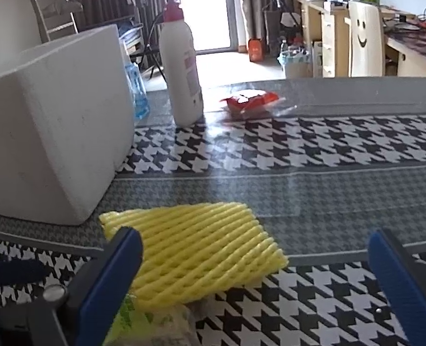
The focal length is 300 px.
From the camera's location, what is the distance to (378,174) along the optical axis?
0.272m

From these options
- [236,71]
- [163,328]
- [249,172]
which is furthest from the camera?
[236,71]

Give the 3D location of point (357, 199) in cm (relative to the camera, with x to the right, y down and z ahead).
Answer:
(13.1, 2.6, 25.1)

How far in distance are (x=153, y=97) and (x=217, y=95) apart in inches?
5.04

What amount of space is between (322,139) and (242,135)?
10.2 cm

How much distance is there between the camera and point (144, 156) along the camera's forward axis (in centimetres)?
37.4

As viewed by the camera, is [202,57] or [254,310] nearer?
[254,310]

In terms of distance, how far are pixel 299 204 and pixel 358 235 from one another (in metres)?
0.062

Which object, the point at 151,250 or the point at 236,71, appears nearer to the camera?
the point at 151,250

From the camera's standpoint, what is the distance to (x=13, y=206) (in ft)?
0.941

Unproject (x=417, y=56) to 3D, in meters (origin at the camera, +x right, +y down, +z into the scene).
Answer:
(0.548, -0.313, 0.630)

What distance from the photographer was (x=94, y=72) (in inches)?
11.19

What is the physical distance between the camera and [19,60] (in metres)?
0.333

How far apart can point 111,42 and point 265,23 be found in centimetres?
342.5

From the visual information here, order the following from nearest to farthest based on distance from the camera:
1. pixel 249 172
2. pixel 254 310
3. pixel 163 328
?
pixel 163 328
pixel 254 310
pixel 249 172

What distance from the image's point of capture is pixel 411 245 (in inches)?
7.67

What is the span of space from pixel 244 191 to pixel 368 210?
11.7cm

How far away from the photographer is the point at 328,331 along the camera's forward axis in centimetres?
16.0

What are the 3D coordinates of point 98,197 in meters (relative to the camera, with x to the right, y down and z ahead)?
(-0.121, 0.027, 0.302)

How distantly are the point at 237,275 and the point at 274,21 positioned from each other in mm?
3315

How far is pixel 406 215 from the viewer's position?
8.68 inches

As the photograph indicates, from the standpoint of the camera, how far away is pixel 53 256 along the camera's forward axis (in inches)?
9.84

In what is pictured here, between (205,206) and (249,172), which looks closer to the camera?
(205,206)
